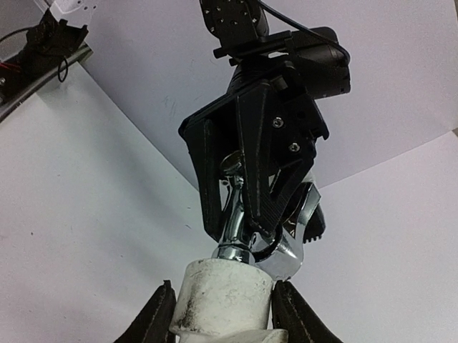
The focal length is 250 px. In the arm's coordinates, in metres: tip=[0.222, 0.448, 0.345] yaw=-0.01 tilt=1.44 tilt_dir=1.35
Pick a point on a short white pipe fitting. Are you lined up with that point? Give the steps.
Short white pipe fitting: at (225, 294)
Spot straight below the gripper: (12, 309)
Gap right in the image ~ -0.017 m (measured parallel to the ground, though from here the point appears right of the landing spot)
Gap up in the image ~ -0.007 m (measured parallel to the ground, though from here the point appears above the landing spot)
Image right, in the arm's axes = (cos(yaw), sin(yaw)) = (cos(-0.01), sin(-0.01)) = (1.000, -0.010)
Image up, in the arm's axes = (-sin(yaw), cos(yaw)) = (0.010, 1.000)
Move = gap right * image right + gap up * image up = -0.017 * (1.000, -0.010) + (-0.007) * (0.010, 1.000) = (-0.017, -0.007) m
Goal = tip + move = (0.222, 0.448) + (-0.017, -0.007) = (0.205, 0.441) m
Distance to move = sqrt((-0.017)**2 + (-0.007)**2) = 0.018 m
Lined up (within 0.02 m)? 0.018 < 0.02, so yes
